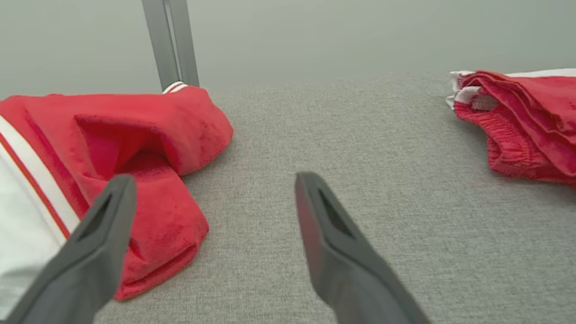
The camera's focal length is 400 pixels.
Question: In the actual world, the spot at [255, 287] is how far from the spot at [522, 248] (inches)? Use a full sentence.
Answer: The distance separating the spot at [255, 287] and the spot at [522, 248] is roughly 5.8 in.

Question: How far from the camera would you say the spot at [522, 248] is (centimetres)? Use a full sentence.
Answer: In this image, the depth of the spot at [522, 248] is roughly 24.8 cm.

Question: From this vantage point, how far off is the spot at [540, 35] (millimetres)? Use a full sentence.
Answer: The spot at [540, 35] is at a depth of 768 mm.

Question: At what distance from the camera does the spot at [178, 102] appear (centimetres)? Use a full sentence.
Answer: In this image, the depth of the spot at [178, 102] is roughly 26.4 cm.

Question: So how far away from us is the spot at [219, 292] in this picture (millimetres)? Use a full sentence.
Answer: In this image, the depth of the spot at [219, 292] is roughly 217 mm.

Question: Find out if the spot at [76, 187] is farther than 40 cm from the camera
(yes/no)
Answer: No

